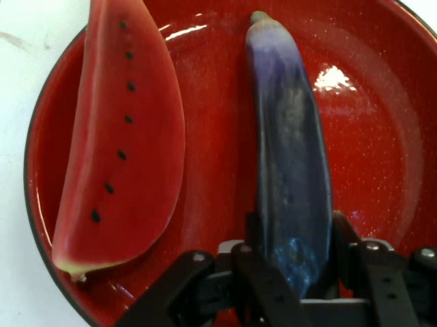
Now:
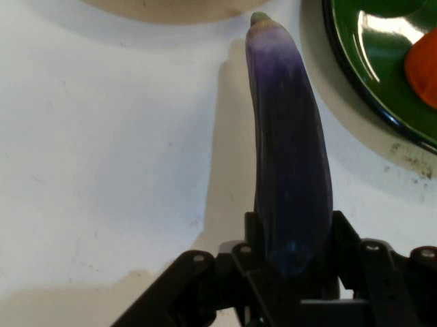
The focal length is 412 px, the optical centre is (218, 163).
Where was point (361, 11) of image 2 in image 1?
out of view
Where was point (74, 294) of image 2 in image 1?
out of view
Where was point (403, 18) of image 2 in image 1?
out of view
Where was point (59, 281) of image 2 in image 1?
out of view
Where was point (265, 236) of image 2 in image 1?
moved
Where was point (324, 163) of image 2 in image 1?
moved
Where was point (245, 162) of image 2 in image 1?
out of view
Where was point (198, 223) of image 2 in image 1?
out of view
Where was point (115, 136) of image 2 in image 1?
out of view
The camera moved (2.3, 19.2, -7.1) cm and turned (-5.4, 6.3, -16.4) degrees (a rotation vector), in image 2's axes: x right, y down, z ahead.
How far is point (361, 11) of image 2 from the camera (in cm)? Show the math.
In image 1: out of view, so can't triangulate
Depth by eye ≈ 30.9 cm
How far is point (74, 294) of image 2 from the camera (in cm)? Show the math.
In image 1: out of view, so can't triangulate
Depth by eye ≈ 24.8 cm
